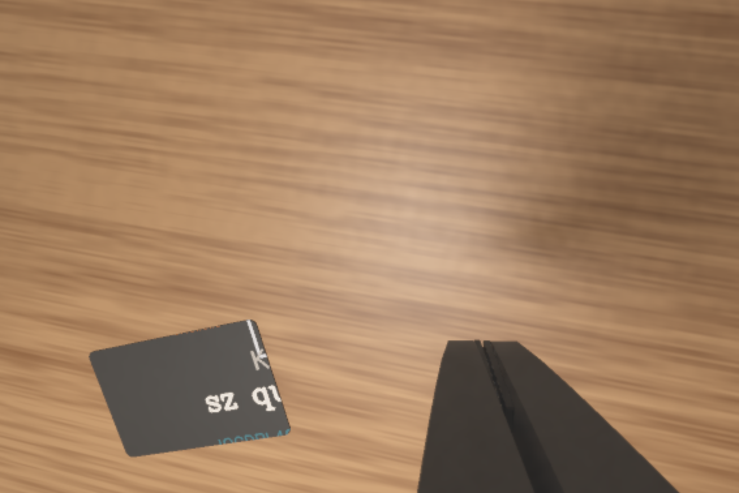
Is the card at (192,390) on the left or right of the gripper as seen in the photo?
left

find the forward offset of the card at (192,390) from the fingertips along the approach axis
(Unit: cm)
8.3

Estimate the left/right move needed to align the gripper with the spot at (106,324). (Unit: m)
left 0.153

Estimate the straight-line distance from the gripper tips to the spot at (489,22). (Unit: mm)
111

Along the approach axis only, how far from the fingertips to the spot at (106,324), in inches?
3.6

